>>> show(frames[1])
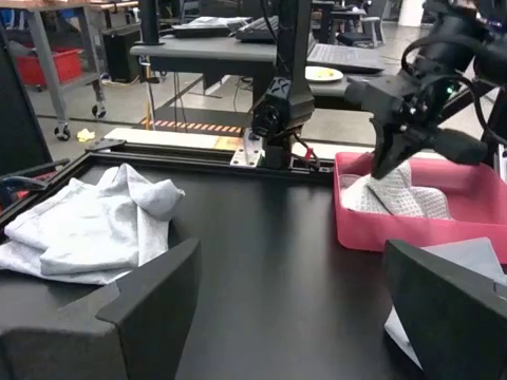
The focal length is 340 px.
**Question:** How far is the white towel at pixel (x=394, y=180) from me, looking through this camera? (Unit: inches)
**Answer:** 18.9in

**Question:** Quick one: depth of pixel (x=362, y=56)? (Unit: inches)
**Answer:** 48.2in

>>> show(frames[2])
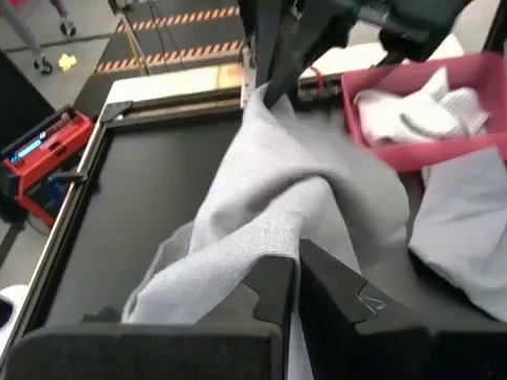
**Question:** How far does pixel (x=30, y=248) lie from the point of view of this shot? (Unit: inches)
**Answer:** 67.0in

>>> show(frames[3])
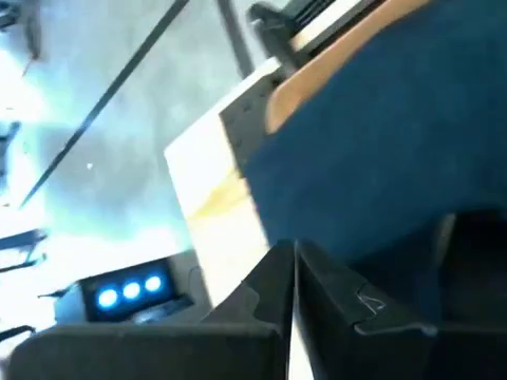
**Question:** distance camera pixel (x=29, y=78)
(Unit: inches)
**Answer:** 123.4in

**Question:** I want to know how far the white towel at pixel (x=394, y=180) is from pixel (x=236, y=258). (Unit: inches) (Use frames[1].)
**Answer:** 9.7in

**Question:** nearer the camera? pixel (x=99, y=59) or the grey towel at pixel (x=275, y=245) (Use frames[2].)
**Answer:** The grey towel at pixel (x=275, y=245)

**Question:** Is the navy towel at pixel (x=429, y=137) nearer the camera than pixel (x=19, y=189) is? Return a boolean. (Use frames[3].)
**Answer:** True

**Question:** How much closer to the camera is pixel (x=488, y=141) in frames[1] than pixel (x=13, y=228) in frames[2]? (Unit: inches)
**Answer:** 48.8in

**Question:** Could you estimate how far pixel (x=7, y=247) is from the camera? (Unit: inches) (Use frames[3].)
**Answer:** 123.6in

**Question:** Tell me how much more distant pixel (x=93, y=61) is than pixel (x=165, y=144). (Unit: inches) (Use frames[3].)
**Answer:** 19.9in

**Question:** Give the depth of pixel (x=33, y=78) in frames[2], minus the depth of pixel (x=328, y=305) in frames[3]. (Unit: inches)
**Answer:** 103.2in

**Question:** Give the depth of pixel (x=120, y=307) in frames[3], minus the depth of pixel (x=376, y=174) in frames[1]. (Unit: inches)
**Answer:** 42.4in

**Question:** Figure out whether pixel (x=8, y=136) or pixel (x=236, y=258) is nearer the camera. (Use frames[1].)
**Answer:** Pixel (x=236, y=258)

